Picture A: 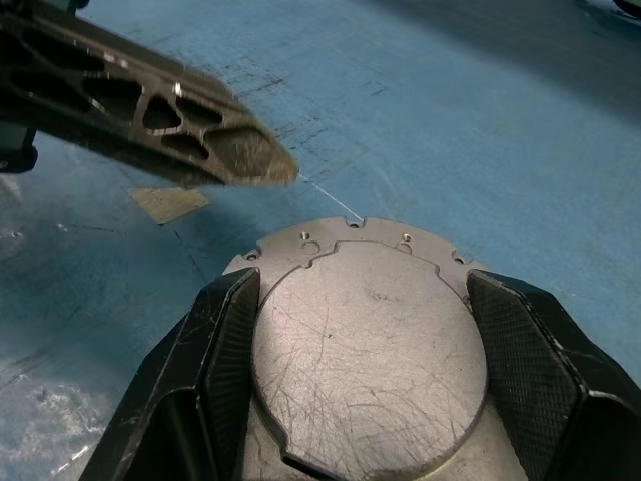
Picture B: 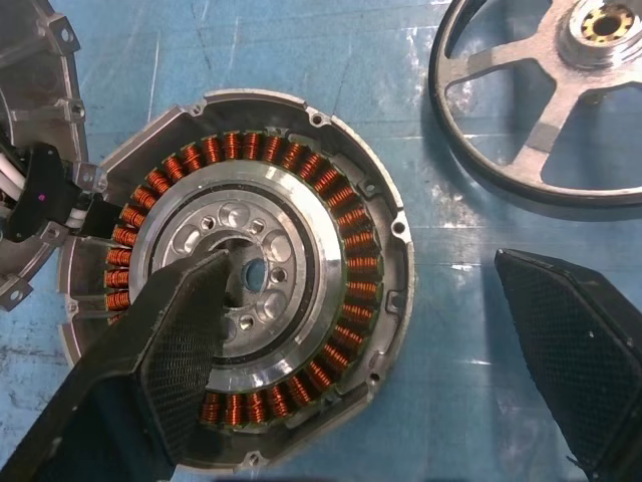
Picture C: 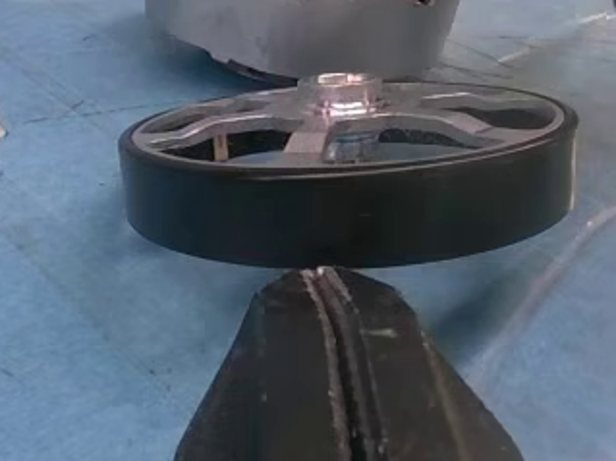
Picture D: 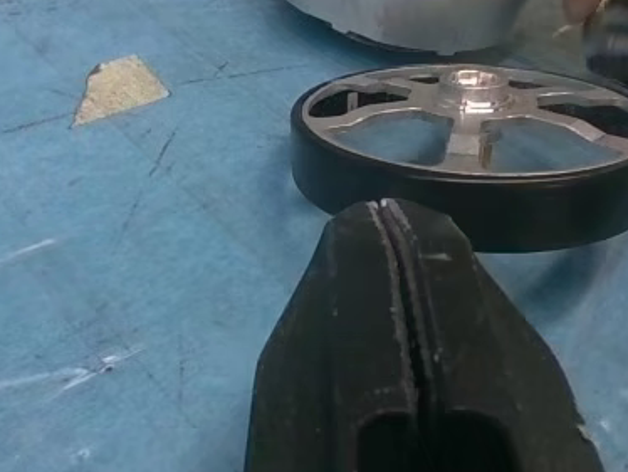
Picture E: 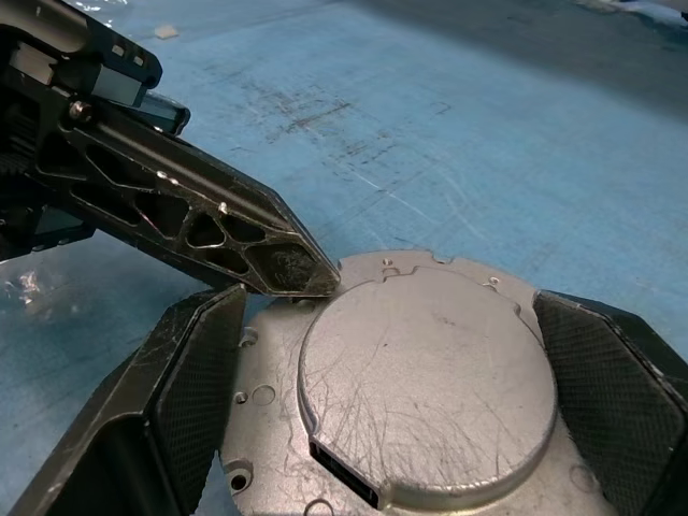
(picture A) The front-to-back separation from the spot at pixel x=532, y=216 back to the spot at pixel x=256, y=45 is 8.7 cm.
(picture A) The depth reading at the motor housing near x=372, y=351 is 8.8 cm.
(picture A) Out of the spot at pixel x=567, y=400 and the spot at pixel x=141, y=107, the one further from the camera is the spot at pixel x=141, y=107.
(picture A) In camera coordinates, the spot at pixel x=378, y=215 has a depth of 18.4 cm.
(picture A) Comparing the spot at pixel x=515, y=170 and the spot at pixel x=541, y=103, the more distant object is the spot at pixel x=541, y=103.
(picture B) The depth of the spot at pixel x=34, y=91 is 9.1 cm.
